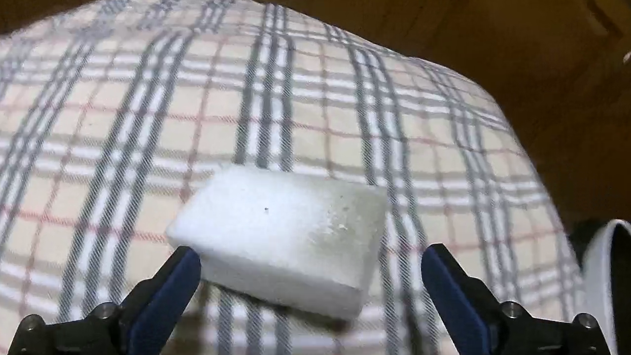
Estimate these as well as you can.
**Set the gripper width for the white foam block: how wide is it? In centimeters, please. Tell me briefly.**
It measures about 5.7 cm.

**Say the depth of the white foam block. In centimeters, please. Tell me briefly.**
It's roughly 11.3 cm from the lens.

